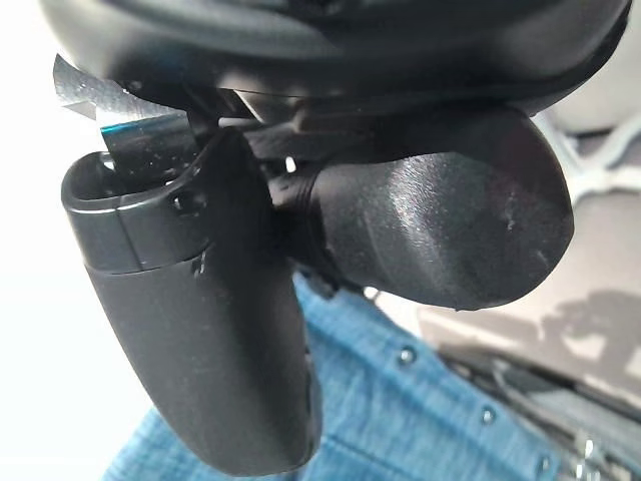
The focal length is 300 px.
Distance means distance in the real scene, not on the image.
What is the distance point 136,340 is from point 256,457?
0.156 feet

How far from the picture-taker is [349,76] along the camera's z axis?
5.1 centimetres

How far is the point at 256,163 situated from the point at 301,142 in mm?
13

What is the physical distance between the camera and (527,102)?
0.061 metres

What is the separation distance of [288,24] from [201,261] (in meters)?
0.043

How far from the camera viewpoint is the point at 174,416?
7.7 cm

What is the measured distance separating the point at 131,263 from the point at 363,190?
4.9 cm

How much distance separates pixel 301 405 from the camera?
9.1cm

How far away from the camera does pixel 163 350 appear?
0.069 m

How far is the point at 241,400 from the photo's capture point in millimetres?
76

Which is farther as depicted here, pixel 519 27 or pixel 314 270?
pixel 314 270

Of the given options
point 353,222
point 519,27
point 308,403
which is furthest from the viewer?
point 308,403

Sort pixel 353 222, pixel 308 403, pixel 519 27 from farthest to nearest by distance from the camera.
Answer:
pixel 308 403, pixel 353 222, pixel 519 27

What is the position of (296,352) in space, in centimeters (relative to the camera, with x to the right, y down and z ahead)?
(-0.7, 3.0, 8.8)

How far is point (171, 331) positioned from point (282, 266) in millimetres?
30

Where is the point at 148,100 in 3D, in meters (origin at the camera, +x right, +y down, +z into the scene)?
(-0.032, -0.027, 0.056)

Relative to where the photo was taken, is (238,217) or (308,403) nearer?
(238,217)

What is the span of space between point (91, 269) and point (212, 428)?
4.9 cm

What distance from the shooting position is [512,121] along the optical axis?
0.187 ft

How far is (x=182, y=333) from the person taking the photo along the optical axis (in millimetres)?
68

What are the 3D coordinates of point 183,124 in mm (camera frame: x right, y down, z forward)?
(-26, -23, 57)

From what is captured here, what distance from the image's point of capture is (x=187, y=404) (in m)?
0.075

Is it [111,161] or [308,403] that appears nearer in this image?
[111,161]
